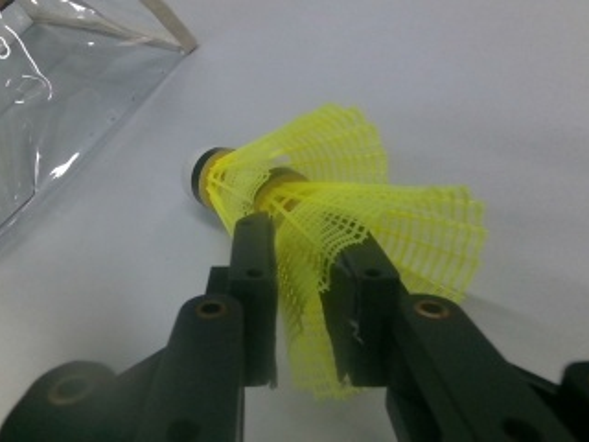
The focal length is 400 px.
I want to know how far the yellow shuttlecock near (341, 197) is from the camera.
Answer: That's 10.2 cm.
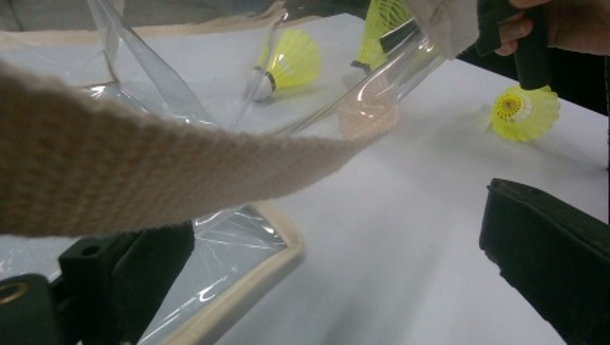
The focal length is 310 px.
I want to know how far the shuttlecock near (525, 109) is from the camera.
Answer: That's 34.4 cm.
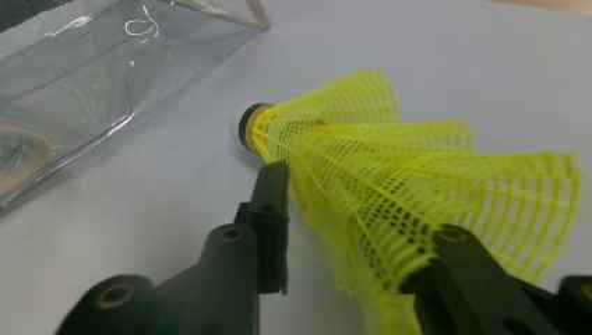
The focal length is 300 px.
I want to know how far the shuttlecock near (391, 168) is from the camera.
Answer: That's 10.0 cm.
